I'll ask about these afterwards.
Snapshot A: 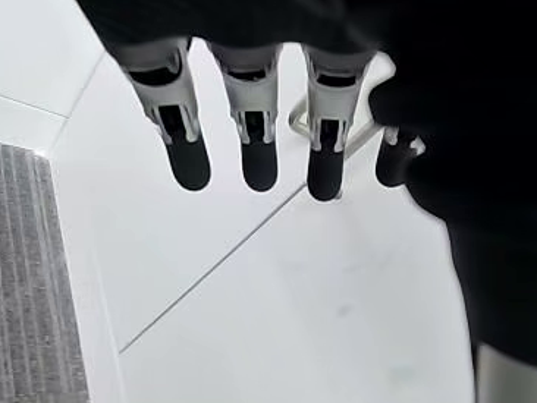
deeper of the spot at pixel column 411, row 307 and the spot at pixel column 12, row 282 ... The spot at pixel column 12, row 282.
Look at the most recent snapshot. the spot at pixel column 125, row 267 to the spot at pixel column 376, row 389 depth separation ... 304 millimeters.
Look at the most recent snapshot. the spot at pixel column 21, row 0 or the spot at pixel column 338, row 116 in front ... The spot at pixel column 338, row 116.
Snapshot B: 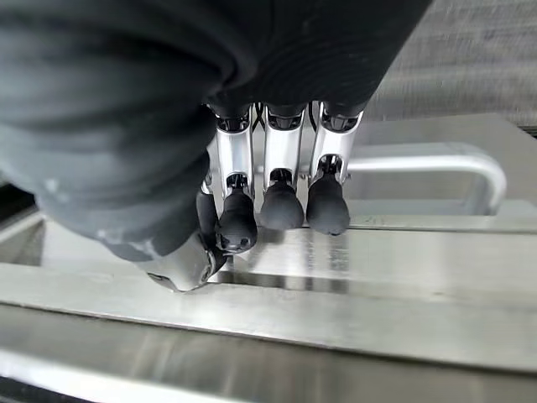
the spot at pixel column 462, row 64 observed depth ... 482 millimeters.
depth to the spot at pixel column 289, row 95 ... 81 millimeters.
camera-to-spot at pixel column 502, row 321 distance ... 97 millimeters.
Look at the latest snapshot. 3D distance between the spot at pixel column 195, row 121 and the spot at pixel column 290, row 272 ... 90 millimeters.
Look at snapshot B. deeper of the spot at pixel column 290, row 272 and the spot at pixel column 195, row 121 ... The spot at pixel column 290, row 272.
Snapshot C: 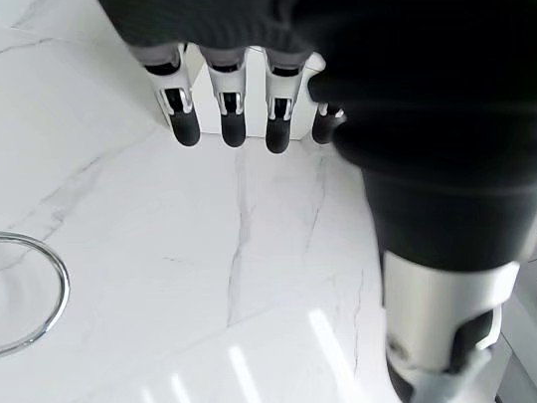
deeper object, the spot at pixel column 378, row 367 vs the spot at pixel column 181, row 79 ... The spot at pixel column 378, row 367.
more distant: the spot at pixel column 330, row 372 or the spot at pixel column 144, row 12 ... The spot at pixel column 330, row 372.
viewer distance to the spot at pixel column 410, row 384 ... 79 millimeters.
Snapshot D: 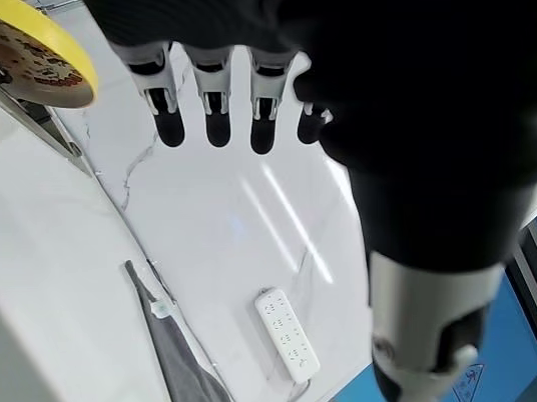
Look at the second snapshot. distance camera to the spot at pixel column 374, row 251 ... 127 millimeters.
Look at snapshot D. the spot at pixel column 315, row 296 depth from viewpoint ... 758 millimeters.
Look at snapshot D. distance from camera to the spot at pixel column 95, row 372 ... 130 millimeters.
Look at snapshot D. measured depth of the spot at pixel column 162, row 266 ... 650 millimeters.
